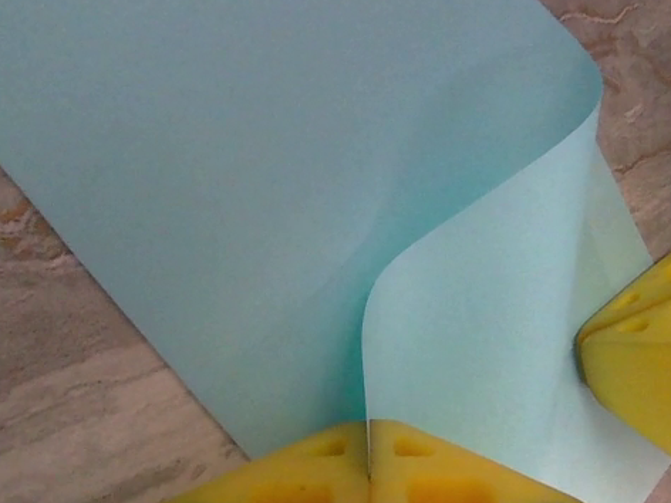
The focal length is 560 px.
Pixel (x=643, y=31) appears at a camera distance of 0.130 m.
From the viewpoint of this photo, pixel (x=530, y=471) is 0.116 m away.
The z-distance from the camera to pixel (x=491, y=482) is 0.069 m.
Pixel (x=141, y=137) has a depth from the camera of 0.084 m.
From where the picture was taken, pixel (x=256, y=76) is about 0.091 m away.
